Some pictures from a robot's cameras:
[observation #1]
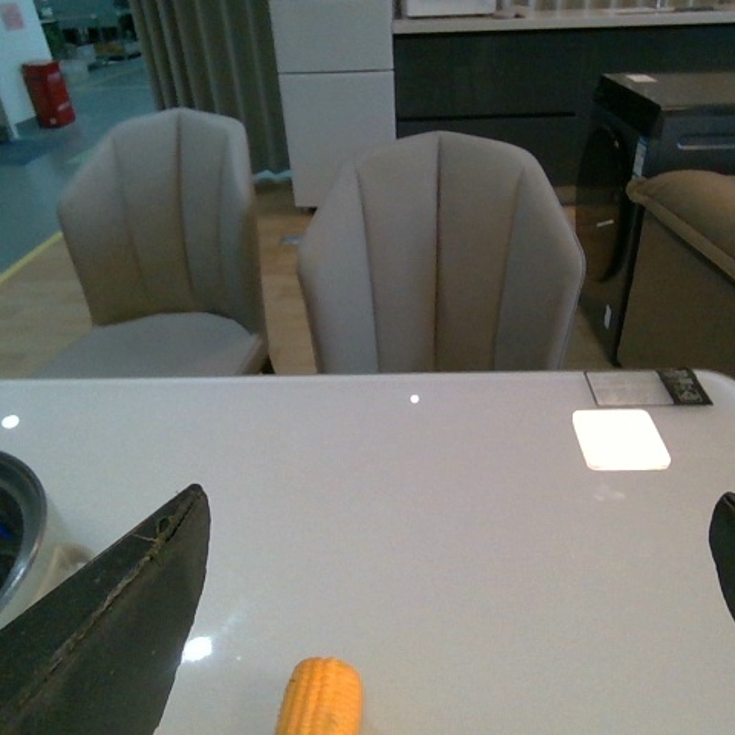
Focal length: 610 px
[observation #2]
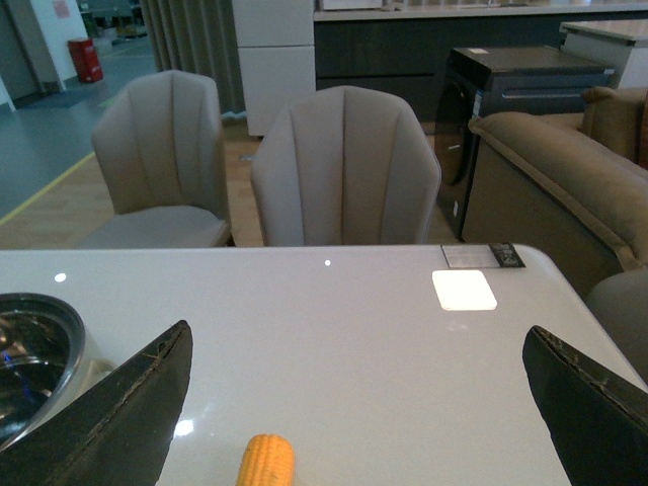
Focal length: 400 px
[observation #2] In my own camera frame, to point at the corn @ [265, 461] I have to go down.
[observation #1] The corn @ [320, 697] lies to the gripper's left.
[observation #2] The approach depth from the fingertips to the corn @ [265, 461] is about 145 mm.
